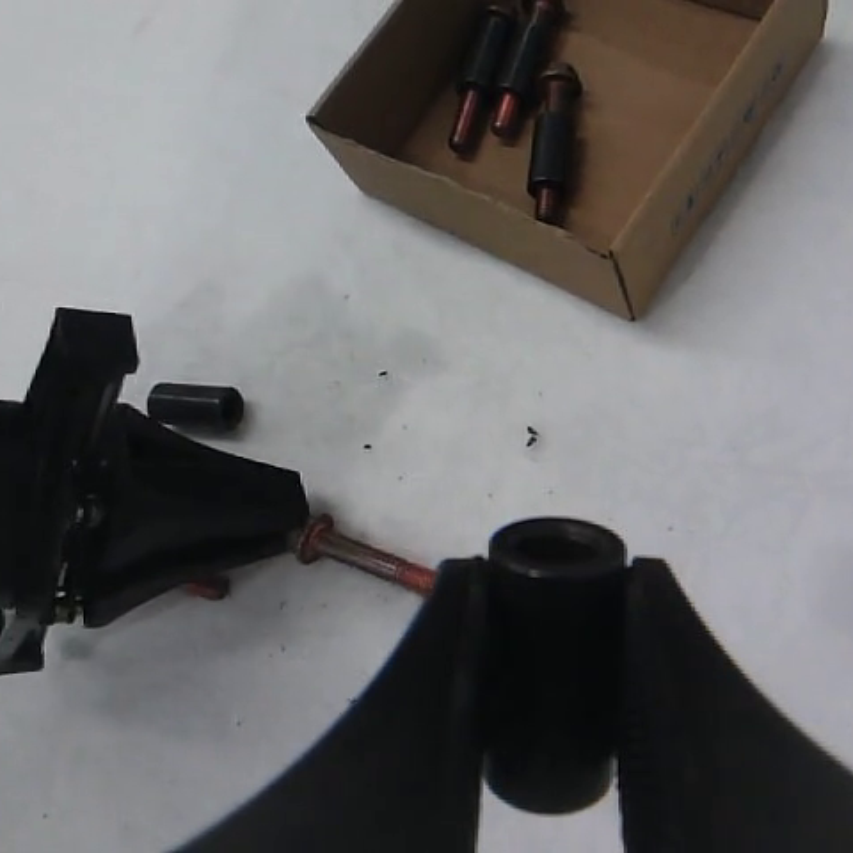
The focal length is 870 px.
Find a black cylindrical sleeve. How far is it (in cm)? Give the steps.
Position in the image: (551, 695)
Edges: (544, 814), (560, 518)
Span in the image = sqrt((560 - 544)**2 + (814 - 518)**2) = 296 px
Physical span ~ 3.7 cm
Distance = focal length * physical span / span in the image = 870 * 3.7 / 296 = 10.9 cm
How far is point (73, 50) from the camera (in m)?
0.477
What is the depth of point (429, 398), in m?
0.354
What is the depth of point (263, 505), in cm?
29.3
